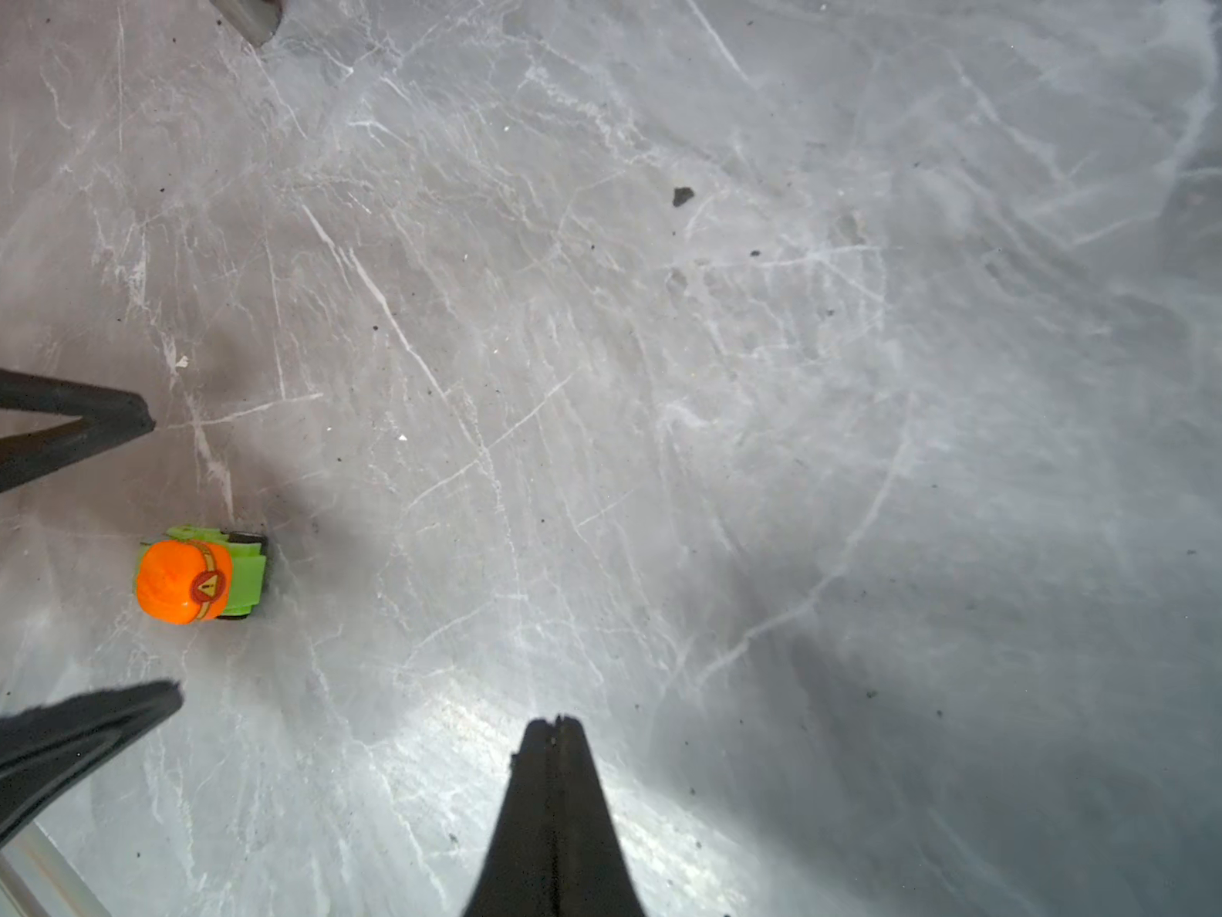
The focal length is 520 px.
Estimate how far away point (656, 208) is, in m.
0.18
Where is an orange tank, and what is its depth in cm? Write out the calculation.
Pixel: (181, 583)
Endpoints: (136, 580), (230, 583)
Size in the image = √((230 - 136)² + (583 - 580)²) = 94 px
True size ≈ 3.1 cm
Distance = focal length · true size / size in the image = 520 · 3.1 / 94 = 17.1 cm
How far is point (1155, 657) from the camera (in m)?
0.12
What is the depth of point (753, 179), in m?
0.17
